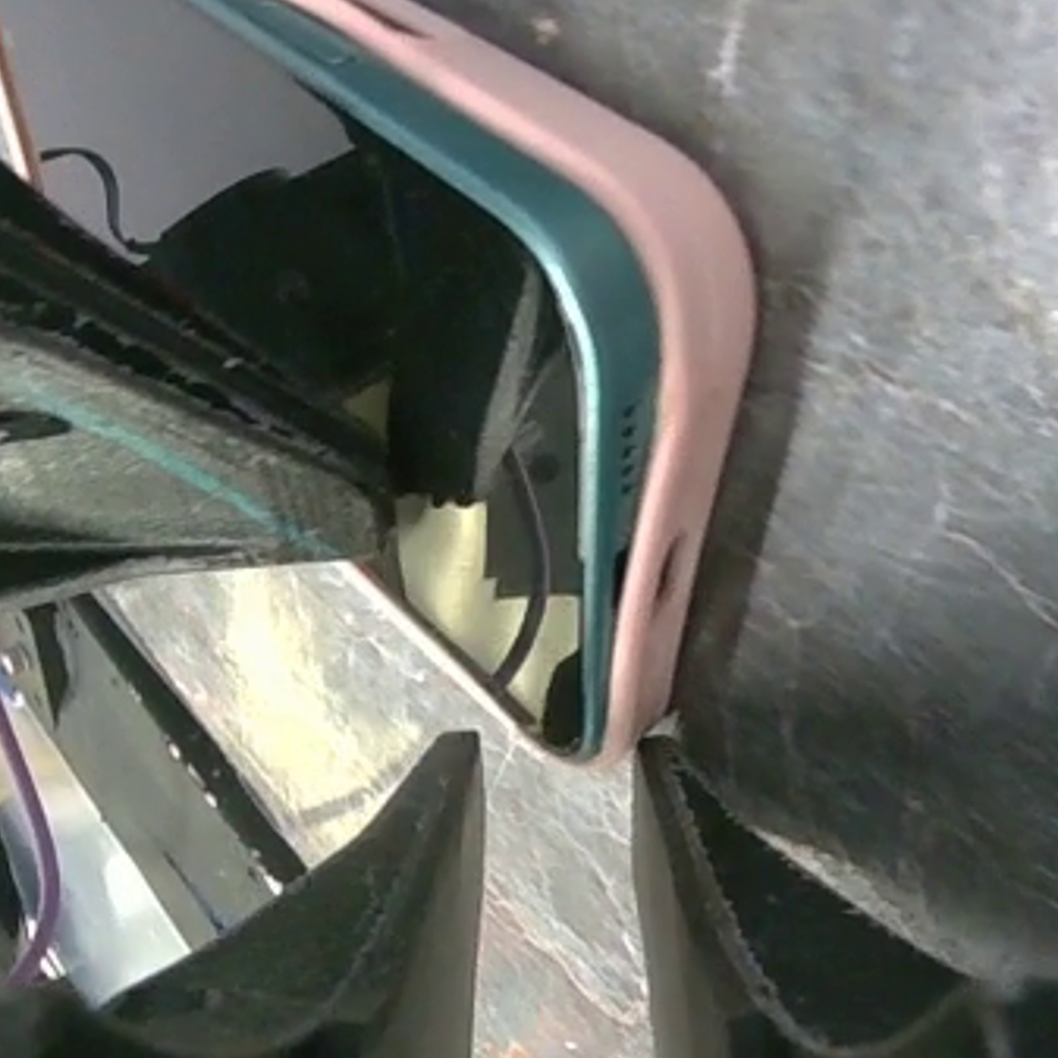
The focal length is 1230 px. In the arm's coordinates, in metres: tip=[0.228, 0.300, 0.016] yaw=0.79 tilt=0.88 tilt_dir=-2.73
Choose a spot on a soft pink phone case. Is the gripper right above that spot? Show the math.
Soft pink phone case: at (667, 208)
Spot straight below the gripper: (564, 761)
Gap right in the picture ~ 0.014 m
Gap up in the picture ~ 0.070 m
Picture right, in the arm's axes = (cos(yaw), sin(yaw)) = (cos(0.79), sin(0.79)) = (0.704, 0.710)
Picture up, in the arm's axes = (-sin(yaw), cos(yaw)) = (-0.710, 0.704)
Move = gap right * picture right + gap up * picture up = 0.014 * (0.704, 0.710) + 0.070 * (-0.710, 0.704) = (-0.040, 0.059) m
New position = tip + move = (0.228, 0.300) + (-0.040, 0.059) = (0.188, 0.359) m
Distance to move = sqrt((-0.040)**2 + 0.059**2) = 0.071 m
Lined up (within 0.02 m)? 0.071 >= 0.02, so no
